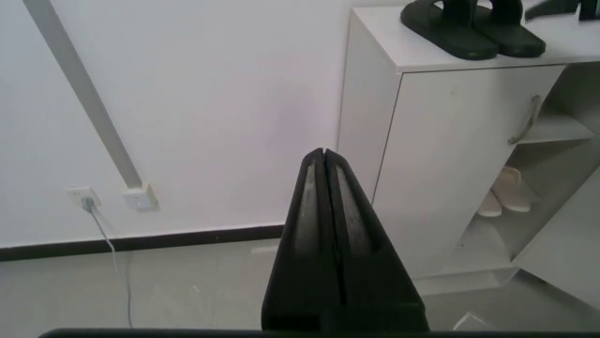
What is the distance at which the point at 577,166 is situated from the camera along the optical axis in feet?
2.21

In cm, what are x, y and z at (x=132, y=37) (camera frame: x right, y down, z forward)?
(-32.3, -26.2, 59.1)

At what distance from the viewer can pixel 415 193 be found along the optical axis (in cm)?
57.8

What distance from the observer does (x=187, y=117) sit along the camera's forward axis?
725mm

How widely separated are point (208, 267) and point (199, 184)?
1.004 feet

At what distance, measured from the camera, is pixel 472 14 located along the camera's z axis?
481 mm

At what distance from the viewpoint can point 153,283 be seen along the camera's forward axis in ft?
3.21

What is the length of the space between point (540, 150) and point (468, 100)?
0.49 m

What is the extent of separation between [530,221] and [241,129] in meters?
0.79

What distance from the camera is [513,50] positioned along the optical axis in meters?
0.41

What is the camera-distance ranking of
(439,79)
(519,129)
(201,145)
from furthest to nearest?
(201,145) > (519,129) > (439,79)

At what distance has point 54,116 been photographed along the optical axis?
27.20 inches

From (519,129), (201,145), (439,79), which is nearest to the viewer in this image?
(439,79)

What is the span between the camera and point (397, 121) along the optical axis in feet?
1.46

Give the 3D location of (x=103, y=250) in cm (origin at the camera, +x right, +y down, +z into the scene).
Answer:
(-66.3, 26.0, 103.5)

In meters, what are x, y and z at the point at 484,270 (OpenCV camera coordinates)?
(0.581, 0.307, 0.965)

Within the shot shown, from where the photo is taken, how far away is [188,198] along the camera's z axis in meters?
0.92

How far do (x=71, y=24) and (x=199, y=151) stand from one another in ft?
1.17

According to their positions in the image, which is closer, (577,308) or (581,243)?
(581,243)

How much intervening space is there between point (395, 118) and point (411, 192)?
0.606ft

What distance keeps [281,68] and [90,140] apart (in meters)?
0.49

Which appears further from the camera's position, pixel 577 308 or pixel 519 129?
pixel 577 308
